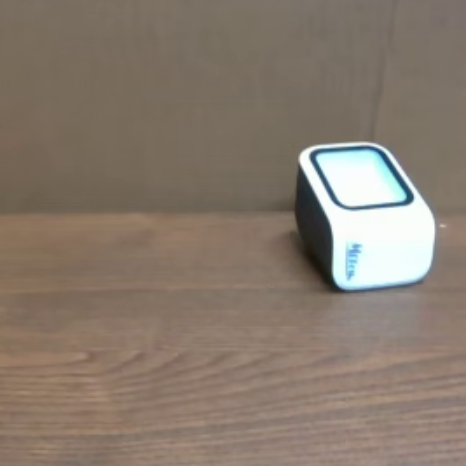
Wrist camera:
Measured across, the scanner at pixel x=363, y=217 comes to 0.116m.
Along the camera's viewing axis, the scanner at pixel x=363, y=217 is 0.449m out.
